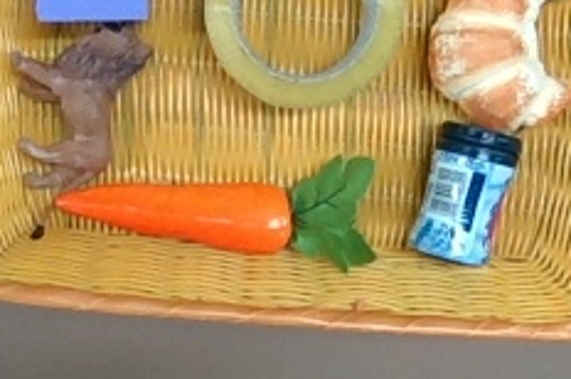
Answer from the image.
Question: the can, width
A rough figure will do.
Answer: 4 cm

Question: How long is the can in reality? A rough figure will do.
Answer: 8 cm

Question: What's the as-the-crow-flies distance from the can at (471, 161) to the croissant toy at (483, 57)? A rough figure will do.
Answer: 6 cm

